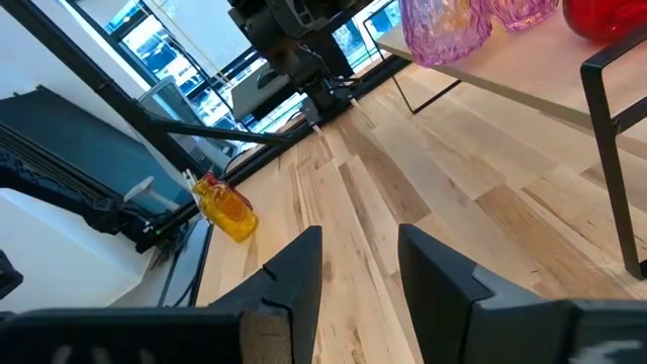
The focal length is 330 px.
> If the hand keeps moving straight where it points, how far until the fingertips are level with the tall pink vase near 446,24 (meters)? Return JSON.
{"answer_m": 0.205}
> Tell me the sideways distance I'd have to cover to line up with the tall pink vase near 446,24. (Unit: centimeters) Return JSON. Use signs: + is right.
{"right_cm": 8.5}
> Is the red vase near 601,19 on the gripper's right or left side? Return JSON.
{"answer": "right"}
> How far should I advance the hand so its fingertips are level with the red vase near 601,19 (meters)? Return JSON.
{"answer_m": 0.122}
